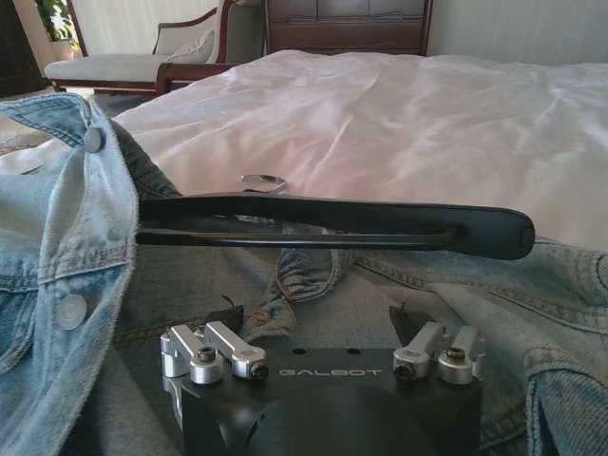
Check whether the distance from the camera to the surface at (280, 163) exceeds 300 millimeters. yes
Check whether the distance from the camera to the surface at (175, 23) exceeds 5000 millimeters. no
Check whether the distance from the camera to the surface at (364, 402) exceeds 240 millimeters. no
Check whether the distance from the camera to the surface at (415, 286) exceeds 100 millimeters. yes
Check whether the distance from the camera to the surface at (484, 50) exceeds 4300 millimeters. no
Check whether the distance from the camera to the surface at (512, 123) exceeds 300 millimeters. yes
